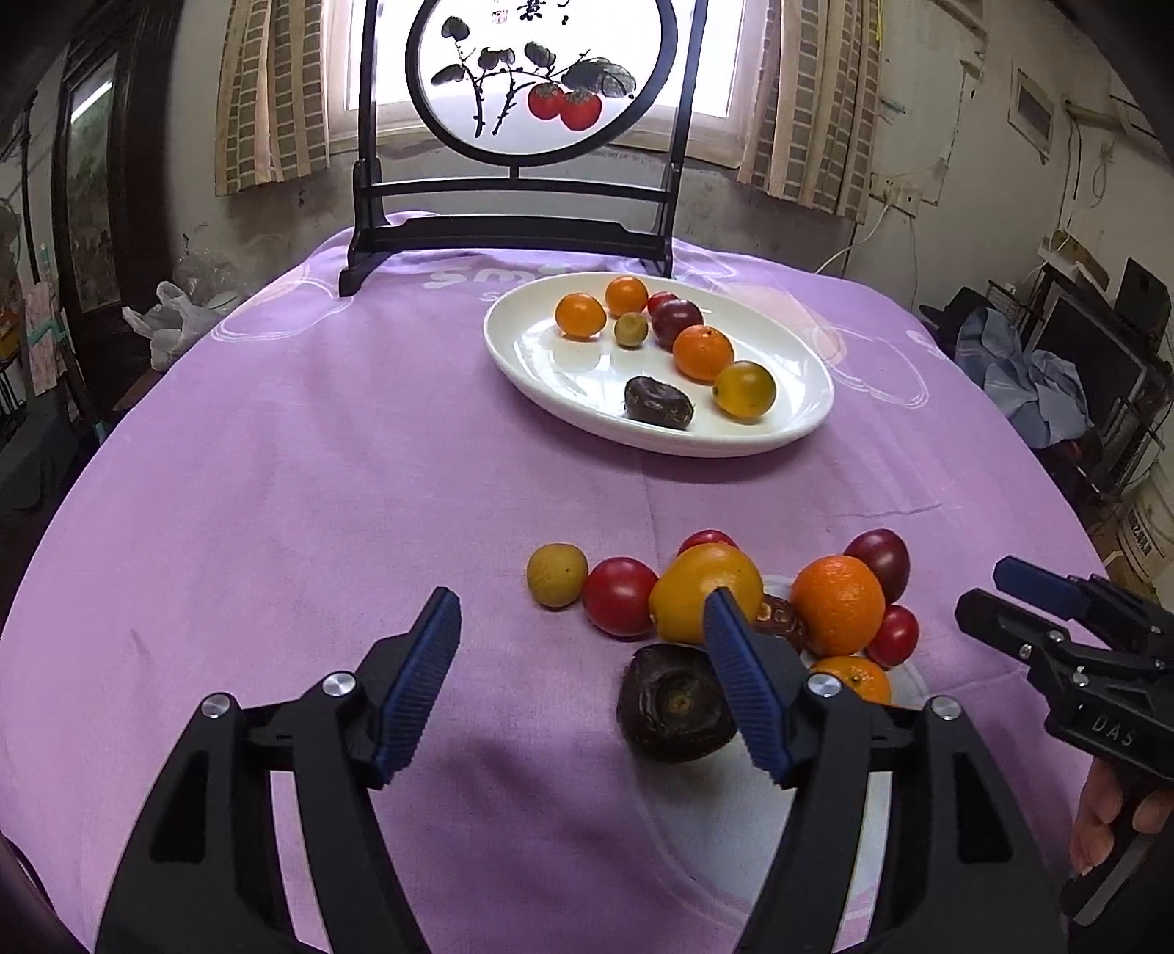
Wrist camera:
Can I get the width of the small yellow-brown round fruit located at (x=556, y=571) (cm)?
2.4
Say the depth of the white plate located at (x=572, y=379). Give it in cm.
30.0
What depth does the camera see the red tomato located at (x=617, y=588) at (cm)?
16.8
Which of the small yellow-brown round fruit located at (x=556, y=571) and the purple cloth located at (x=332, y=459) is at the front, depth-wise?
small yellow-brown round fruit
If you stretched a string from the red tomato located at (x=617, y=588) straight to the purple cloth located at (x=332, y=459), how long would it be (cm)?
17.5
